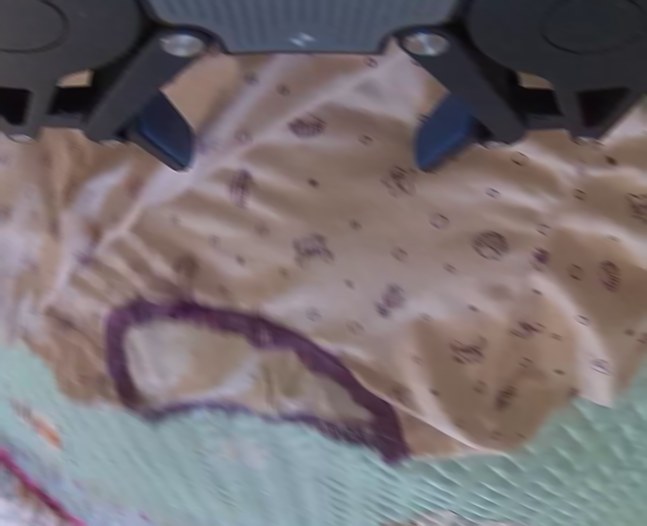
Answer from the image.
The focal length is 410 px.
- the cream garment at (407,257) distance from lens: 18 cm
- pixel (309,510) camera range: 37 cm
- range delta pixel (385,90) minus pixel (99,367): -15 cm
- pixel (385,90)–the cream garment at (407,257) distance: 7 cm
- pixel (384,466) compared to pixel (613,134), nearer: pixel (613,134)
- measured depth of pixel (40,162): 20 cm
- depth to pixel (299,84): 15 cm
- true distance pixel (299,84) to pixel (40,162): 17 cm
